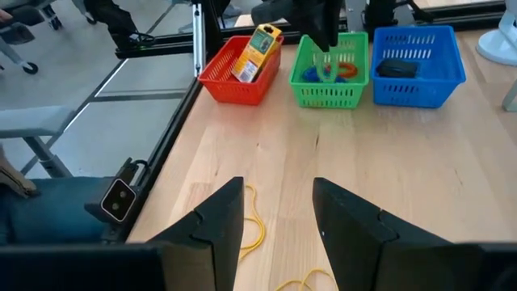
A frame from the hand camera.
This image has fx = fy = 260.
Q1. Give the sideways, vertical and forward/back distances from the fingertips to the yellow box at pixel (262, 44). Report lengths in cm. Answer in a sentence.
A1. Move 0.2 centimetres to the left, 5.8 centimetres up and 41.4 centimetres forward.

